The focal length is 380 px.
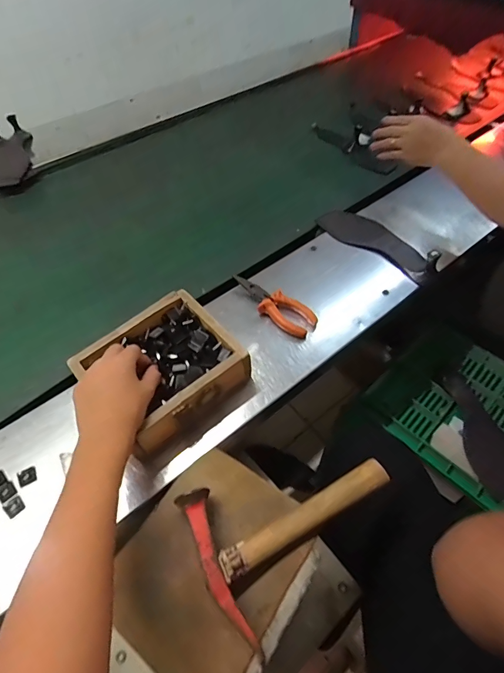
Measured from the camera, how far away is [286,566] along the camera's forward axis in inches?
14.16

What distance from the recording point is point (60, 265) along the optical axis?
722mm

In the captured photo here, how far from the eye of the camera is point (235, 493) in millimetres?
403

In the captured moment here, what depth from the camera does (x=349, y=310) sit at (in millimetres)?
612

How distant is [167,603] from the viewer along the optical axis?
0.34m

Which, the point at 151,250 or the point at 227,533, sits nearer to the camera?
the point at 227,533

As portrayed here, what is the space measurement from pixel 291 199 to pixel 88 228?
1.412 ft

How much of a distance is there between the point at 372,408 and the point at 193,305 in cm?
40.1

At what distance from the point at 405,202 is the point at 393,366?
1.118 feet

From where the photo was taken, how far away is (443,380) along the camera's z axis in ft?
2.44

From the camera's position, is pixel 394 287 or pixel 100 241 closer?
pixel 394 287

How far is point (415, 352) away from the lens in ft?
2.49

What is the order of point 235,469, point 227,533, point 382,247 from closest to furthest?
point 227,533 < point 235,469 < point 382,247

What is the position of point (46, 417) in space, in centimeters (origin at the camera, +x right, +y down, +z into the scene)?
(-26.9, 10.6, 49.4)

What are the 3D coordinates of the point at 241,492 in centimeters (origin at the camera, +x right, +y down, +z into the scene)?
(-1.2, 16.7, 40.3)

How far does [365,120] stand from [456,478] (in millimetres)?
908

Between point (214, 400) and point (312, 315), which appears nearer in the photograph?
point (214, 400)

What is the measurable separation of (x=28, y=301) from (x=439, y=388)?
80.0cm

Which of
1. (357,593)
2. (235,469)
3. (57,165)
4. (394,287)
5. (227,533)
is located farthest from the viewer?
(57,165)

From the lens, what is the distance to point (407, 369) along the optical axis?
0.79 metres

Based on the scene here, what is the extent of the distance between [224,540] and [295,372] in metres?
0.23

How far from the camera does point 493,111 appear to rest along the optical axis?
3.662 ft

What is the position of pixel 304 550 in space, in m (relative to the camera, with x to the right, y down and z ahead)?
(0.051, 0.208, 0.367)
